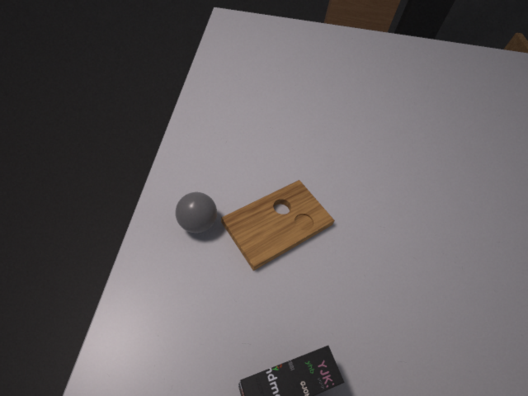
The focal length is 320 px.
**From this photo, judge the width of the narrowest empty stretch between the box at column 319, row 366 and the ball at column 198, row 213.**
7.4in

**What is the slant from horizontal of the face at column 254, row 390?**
0 deg

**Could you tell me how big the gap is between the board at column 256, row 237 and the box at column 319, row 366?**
4.8in

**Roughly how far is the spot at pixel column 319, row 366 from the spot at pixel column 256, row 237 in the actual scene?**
7.2in

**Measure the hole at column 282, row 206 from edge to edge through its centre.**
1.1in

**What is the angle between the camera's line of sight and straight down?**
36 deg

